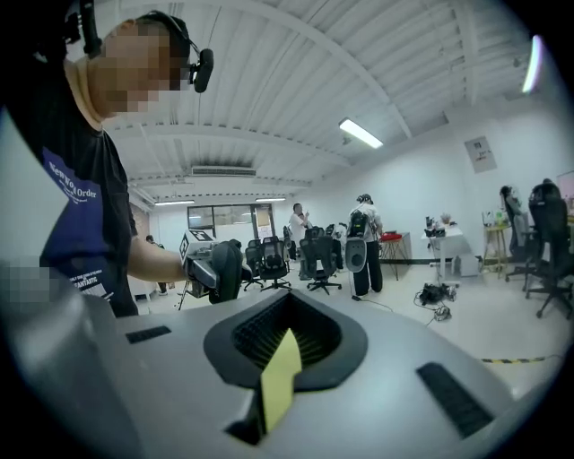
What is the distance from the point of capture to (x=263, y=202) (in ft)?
16.10

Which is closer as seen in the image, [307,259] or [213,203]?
[307,259]

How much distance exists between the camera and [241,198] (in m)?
4.83

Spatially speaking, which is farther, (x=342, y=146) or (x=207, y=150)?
(x=342, y=146)

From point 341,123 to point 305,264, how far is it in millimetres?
2230

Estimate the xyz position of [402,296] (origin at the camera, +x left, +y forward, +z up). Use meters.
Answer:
(-1.640, 1.478, -1.053)

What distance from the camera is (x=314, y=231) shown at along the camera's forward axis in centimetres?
207.5

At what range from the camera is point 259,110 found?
164.2 centimetres

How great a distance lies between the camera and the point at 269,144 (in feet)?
7.44

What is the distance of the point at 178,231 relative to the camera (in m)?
3.90

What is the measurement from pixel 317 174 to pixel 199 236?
185.63 inches

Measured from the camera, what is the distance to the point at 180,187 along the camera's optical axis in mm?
3124

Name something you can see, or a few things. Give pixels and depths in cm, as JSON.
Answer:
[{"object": "held case", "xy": [225, 268], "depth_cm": 24.2}]

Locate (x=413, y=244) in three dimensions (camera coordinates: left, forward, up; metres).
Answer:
(-2.748, 2.335, -0.453)

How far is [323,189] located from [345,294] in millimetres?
3538

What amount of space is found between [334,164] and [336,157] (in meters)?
0.63

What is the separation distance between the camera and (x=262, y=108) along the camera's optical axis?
1597 millimetres

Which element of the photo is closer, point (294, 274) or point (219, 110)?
point (219, 110)
